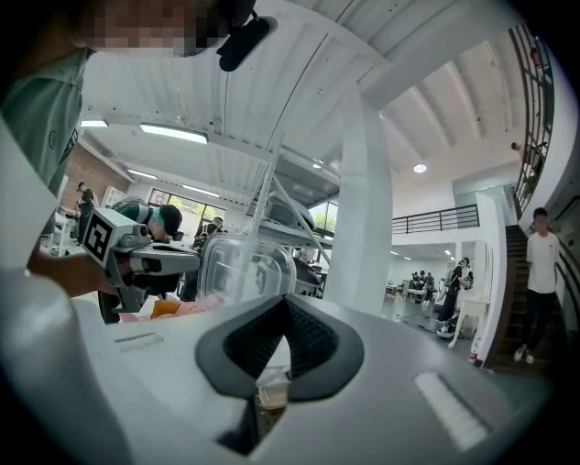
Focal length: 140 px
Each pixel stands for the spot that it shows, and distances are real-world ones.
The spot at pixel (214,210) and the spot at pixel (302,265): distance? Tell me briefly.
Somewhere around 5.36 metres.
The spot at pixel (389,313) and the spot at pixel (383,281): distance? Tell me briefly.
Somewhere around 3.51 metres.
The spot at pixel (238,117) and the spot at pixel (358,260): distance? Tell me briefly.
Somewhere around 2.32 metres.
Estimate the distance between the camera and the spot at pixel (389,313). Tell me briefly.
Its depth is about 2.83 metres.
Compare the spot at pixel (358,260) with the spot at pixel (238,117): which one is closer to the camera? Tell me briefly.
The spot at pixel (358,260) is nearer.
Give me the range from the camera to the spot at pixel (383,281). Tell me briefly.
Somewhere near 0.64 metres.
